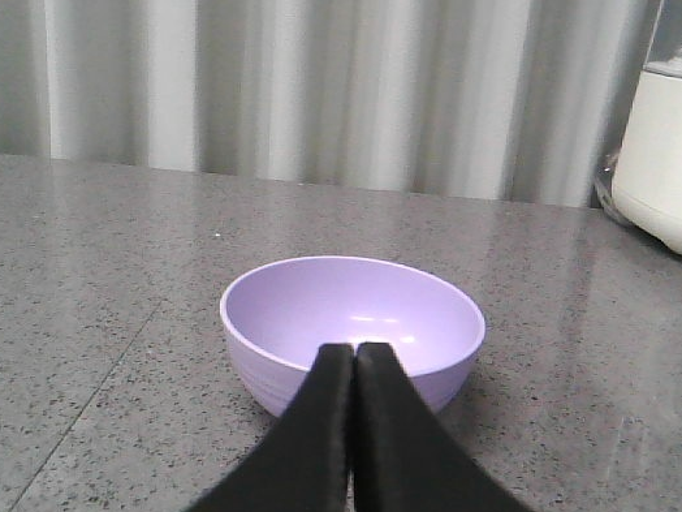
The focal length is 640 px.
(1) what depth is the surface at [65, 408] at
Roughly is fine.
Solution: About 33 cm
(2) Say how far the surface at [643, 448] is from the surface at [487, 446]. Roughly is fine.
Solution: About 8 cm
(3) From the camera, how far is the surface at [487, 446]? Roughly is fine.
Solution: About 33 cm
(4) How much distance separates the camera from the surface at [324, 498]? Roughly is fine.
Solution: About 7 cm
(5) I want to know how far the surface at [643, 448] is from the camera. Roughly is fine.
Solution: About 34 cm
